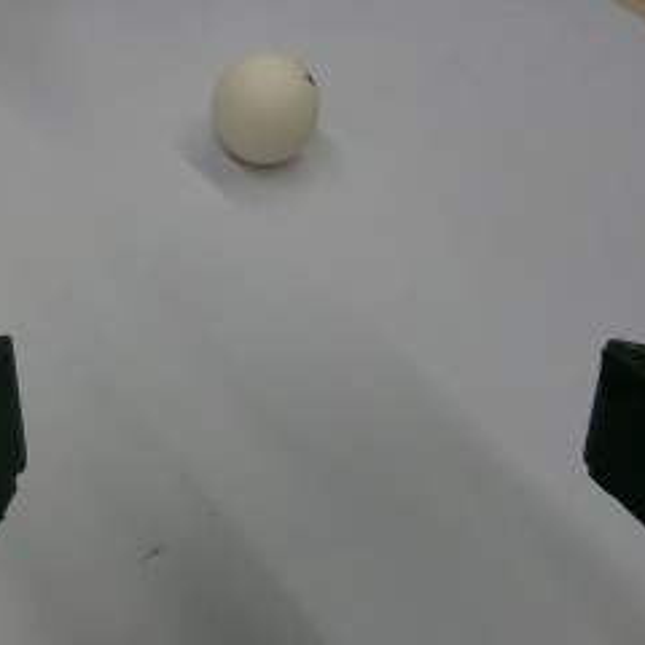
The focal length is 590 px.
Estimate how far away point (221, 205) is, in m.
0.21
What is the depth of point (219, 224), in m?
0.21
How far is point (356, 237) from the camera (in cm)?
21.4
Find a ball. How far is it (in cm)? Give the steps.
Position in the image: (264, 108)
Edge pixels: (266, 52), (266, 165)
Span in the image = 165 − 52 = 113 px
Real span ≈ 3.9 cm
Distance = focal length × real span / span in the image = 590 × 3.9 / 113 = 20.4 cm
